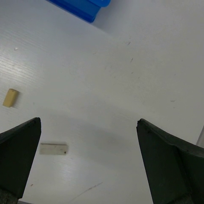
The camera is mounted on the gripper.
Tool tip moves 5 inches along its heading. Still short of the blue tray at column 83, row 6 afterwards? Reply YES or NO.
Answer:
YES.
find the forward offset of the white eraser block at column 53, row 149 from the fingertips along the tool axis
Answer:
61 millimeters.
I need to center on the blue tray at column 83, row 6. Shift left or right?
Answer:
Left.
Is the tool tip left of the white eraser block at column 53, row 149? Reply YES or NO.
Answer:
NO.
